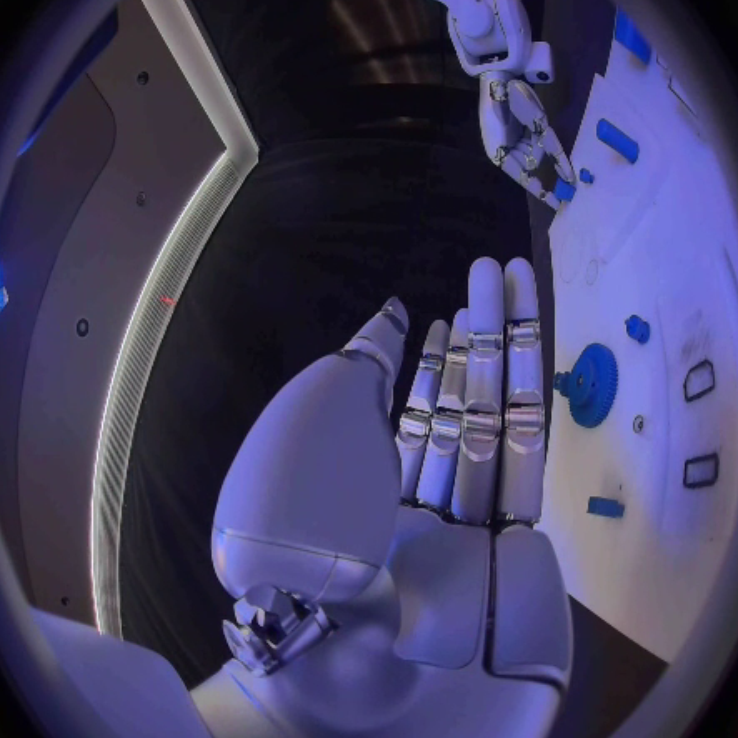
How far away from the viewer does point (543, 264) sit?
26.7 cm

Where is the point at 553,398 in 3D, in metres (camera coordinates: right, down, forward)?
(0.210, 0.026, 0.204)

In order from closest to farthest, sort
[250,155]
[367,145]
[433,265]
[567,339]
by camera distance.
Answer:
1. [567,339]
2. [433,265]
3. [367,145]
4. [250,155]

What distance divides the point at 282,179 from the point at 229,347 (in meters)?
0.801

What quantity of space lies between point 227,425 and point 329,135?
1.322 metres

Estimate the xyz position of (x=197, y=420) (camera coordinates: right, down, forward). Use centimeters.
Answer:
(-72.4, 17.2, 78.4)

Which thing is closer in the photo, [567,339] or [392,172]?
[567,339]

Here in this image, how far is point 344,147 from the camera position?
3.164 feet

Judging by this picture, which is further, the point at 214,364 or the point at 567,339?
the point at 214,364

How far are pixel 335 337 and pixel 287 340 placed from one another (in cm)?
18.4

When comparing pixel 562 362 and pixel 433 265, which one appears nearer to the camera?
pixel 562 362

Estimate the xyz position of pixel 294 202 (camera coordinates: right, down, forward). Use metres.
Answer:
(-0.360, -0.640, 0.941)

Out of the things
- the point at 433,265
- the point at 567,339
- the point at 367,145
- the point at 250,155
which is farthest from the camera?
the point at 250,155

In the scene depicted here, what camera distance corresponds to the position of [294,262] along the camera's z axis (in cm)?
83.5

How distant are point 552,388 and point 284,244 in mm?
992

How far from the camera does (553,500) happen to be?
0.545ft

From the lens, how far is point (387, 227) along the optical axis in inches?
30.09

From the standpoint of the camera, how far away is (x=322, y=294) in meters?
0.760

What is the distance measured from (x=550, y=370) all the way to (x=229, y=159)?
173.7cm

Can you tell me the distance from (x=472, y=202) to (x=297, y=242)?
702 millimetres

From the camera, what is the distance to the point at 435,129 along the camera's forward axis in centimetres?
79.2

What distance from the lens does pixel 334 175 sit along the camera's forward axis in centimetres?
91.7

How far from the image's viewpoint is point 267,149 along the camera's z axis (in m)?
1.201
